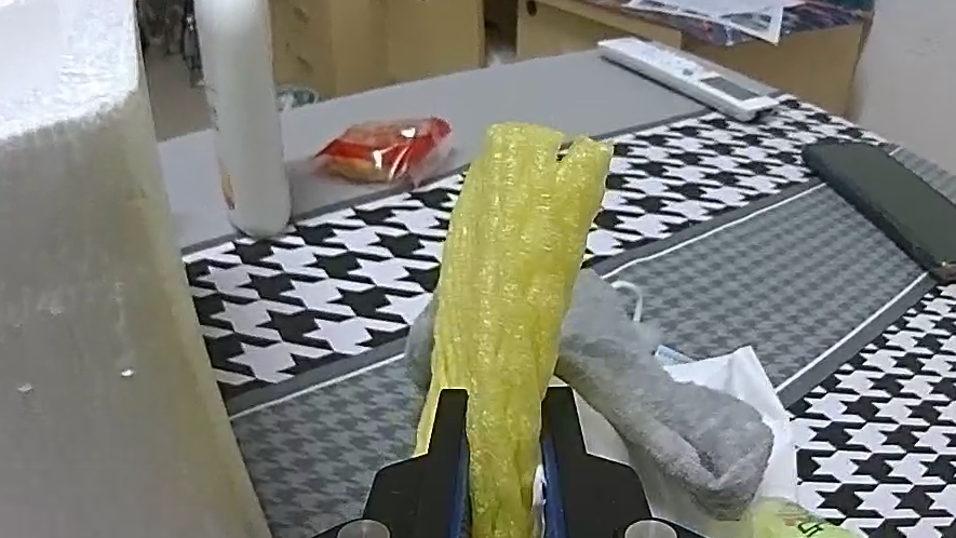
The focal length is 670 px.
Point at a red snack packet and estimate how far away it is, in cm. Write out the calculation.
Position in the image: (386, 146)
Endpoints: (320, 159), (443, 148)
Span in pixels = sqrt((443 - 320)^2 + (159 - 148)^2) = 123 px
Actual span ≈ 7.7 cm
Distance from the camera = focal length * actual span / span in pixels = 670 * 7.7 / 123 = 41.9 cm
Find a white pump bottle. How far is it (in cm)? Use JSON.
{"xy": [240, 68], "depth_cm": 29.9}
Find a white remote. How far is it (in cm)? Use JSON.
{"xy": [688, 76], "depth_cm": 54.9}
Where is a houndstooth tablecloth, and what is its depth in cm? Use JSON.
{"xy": [931, 425], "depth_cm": 24.2}
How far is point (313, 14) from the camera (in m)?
1.820
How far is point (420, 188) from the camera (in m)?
0.398
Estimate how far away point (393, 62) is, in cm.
139.0
